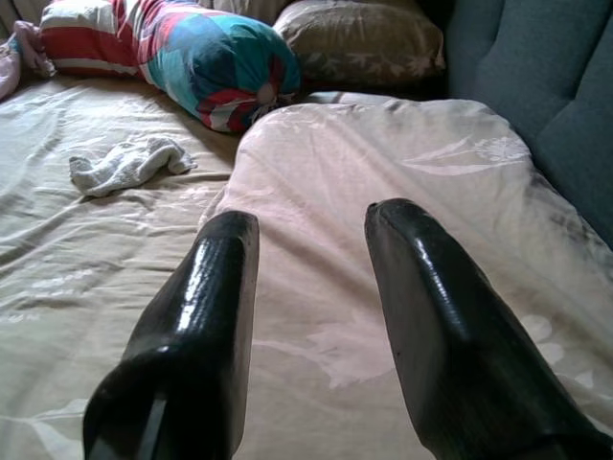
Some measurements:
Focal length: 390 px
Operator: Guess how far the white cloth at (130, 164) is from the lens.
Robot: Around 0.632 m
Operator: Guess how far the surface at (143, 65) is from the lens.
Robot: Around 0.860 m
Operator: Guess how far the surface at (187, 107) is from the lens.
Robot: Around 0.740 m
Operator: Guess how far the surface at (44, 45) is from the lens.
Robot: Around 1.013 m
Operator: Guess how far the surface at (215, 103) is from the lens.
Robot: Around 0.671 m
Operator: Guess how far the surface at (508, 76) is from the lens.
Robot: Around 0.513 m
